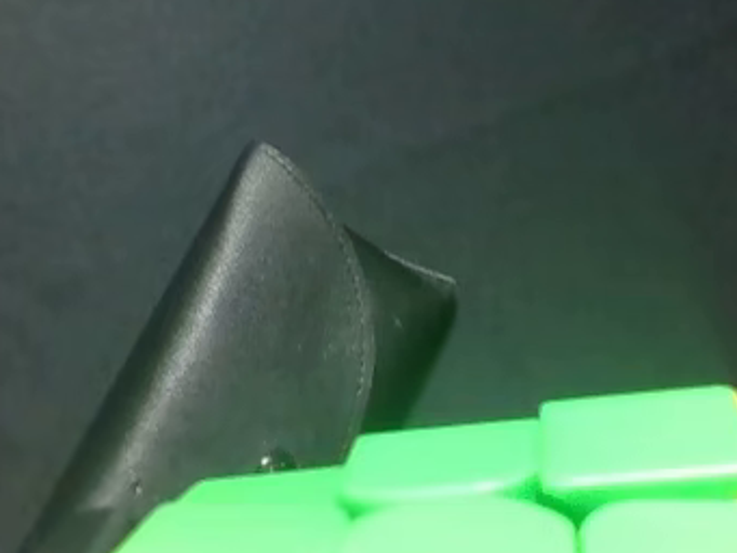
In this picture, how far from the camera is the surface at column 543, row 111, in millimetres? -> 406 mm
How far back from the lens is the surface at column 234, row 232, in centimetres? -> 34.3 cm
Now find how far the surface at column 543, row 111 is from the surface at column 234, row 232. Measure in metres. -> 0.116 m
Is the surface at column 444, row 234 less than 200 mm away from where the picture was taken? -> no
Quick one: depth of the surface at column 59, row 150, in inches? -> 15.6 in
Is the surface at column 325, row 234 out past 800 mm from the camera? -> no
